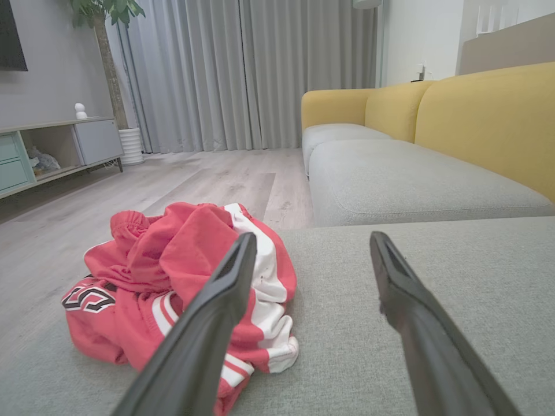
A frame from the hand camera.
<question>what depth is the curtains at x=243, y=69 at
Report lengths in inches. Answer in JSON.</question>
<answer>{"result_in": 140.6}</answer>
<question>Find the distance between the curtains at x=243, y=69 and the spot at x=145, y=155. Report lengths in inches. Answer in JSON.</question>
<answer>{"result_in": 65.8}</answer>
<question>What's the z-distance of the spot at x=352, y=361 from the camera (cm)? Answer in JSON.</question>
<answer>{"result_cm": 21.3}</answer>
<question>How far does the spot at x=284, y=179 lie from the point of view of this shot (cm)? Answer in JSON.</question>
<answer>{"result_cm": 228.9}</answer>
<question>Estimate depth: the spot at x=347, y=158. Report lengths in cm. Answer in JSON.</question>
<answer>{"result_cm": 105.8}</answer>
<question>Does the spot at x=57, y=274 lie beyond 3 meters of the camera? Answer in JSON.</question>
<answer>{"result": false}</answer>
